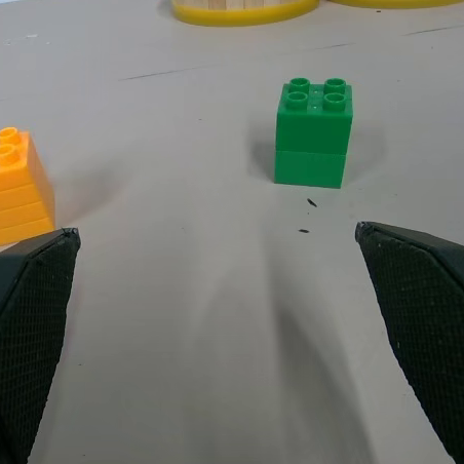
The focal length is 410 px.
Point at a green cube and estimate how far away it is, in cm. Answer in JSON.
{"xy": [313, 131], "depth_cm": 16.8}
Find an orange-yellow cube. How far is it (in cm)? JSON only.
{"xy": [0, 187], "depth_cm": 15.9}
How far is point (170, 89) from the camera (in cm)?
28.0
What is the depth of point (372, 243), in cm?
9.5
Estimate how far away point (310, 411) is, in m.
0.113
